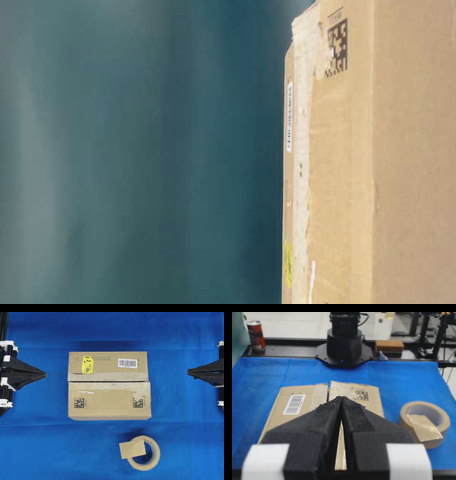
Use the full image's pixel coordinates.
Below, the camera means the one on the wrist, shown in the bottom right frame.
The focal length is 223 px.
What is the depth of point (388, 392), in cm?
64.7
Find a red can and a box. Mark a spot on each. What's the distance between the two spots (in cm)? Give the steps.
Red can: pixel (256, 335), depth ~ 89.3 cm
Box: pixel (302, 403), depth ~ 40.7 cm
Difference in the image plane ~ 37.2 cm
Depth difference = 89.3 - 40.7 = 48.6 cm
Distance = sqrt(difference in the image plane**2 + depth difference**2) = sqrt(37.2**2 + 48.6**2) = 61.2 cm
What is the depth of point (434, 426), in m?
0.453
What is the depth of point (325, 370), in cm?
75.9
